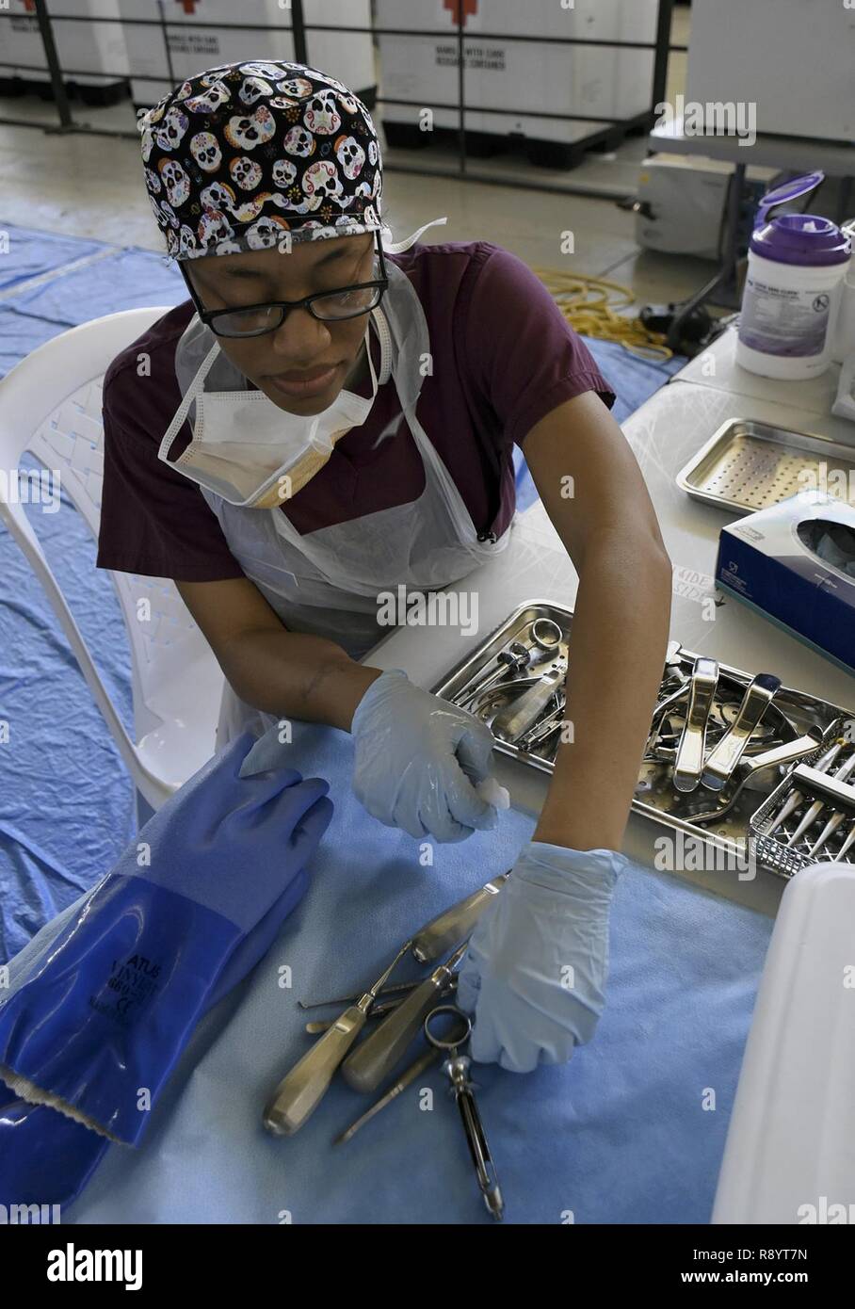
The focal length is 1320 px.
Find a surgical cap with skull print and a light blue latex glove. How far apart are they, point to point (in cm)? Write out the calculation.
Surgical cap with skull print: pixel (261, 160), depth ≈ 97.9 cm
Light blue latex glove: pixel (540, 959), depth ≈ 85.2 cm
Difference across the image ≈ 59.7 cm
Depth difference = 97.9 - 85.2 = 12.7 cm
Total distance = √(difference across the image² + depth difference²) = √(59.7² + 12.7²) = 61.0 cm
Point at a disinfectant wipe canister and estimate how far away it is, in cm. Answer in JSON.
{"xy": [791, 288], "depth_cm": 151.0}
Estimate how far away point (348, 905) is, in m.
0.935
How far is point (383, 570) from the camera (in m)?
1.258
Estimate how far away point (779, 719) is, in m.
1.057
